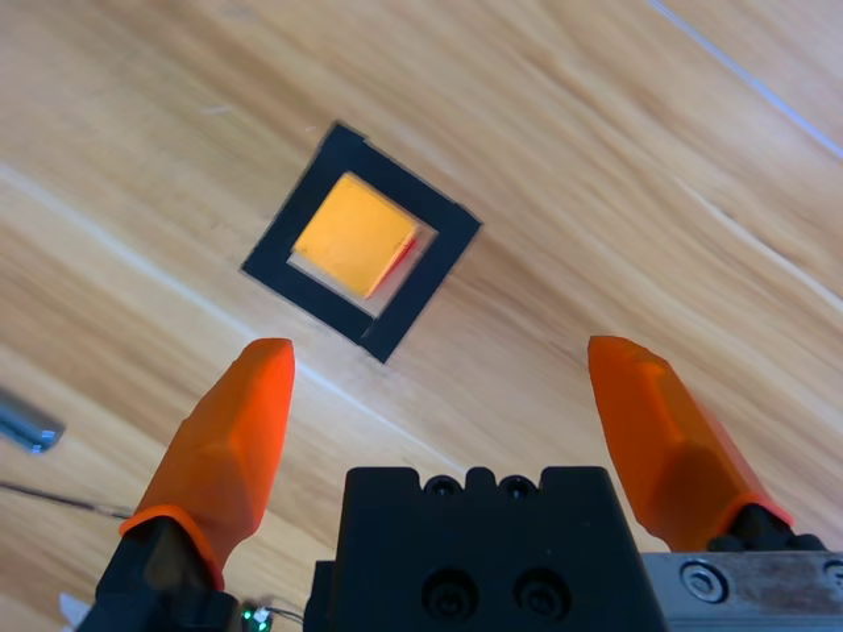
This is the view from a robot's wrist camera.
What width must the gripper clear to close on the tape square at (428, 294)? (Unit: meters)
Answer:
I'd estimate 0.101m.
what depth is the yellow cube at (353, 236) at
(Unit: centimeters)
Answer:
Roughly 22.5cm.
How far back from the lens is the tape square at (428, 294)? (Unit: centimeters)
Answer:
Depth: 30.8cm.
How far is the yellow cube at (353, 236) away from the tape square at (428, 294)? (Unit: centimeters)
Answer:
About 9.2cm.
